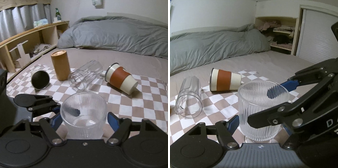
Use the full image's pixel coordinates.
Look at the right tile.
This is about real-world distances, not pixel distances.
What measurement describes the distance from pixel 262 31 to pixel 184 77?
4.573 feet

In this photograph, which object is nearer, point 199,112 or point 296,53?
point 199,112

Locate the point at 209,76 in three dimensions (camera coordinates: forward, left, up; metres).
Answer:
(0.597, 0.295, 0.055)

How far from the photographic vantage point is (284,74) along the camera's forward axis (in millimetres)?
705

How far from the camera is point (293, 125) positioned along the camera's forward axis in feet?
0.19

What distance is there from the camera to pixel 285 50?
141.3 cm

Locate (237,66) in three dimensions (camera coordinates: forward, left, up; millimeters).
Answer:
(781, 136, 141)

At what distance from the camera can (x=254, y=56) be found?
1115 mm

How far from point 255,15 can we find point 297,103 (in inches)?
74.45

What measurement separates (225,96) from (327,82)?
286 mm

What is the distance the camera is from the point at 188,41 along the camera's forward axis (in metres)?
0.76

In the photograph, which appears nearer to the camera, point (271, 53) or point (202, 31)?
point (202, 31)

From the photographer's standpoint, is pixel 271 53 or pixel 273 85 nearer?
pixel 273 85

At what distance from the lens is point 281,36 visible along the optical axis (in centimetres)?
150.7

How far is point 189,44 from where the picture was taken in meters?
0.74

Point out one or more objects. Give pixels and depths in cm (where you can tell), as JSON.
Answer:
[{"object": "checkered cloth", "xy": [219, 111], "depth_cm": 24.2}, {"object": "ribbed clear glass goblet", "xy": [261, 110]}]

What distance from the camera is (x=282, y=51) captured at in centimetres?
145.5

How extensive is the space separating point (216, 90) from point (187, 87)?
10.7 centimetres
